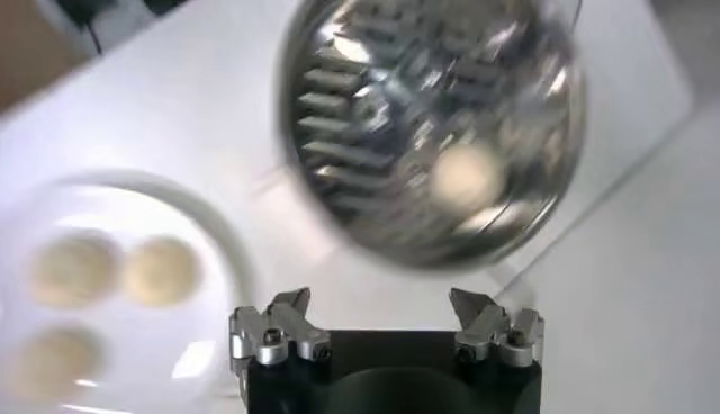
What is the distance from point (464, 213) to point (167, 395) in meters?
0.443

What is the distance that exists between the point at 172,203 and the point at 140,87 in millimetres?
150

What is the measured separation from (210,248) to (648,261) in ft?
2.412

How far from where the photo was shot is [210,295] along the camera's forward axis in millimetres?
483

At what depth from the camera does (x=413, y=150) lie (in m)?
0.388

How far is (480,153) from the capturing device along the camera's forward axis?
388mm

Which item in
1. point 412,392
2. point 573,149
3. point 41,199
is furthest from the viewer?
point 41,199

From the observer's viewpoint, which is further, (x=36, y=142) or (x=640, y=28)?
(x=640, y=28)

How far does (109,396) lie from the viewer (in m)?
0.460

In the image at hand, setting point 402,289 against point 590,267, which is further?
point 590,267

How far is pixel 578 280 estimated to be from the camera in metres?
0.622

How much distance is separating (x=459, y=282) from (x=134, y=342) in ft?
1.497

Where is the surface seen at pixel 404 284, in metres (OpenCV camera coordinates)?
(0.060, 0.112, 0.548)

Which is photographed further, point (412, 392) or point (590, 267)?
point (590, 267)

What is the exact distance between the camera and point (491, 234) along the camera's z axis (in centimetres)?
34.7

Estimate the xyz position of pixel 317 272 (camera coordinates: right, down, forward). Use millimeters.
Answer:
(-65, 90, 518)

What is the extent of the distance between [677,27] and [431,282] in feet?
3.047

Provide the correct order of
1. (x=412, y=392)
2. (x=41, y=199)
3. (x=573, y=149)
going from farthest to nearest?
(x=41, y=199), (x=573, y=149), (x=412, y=392)

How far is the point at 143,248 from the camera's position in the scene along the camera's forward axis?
461 millimetres

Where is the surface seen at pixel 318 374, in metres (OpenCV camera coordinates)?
(-0.017, 0.061, 0.136)

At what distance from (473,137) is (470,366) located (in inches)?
11.84

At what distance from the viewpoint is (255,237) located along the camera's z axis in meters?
0.498

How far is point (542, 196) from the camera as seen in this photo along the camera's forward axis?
353 mm
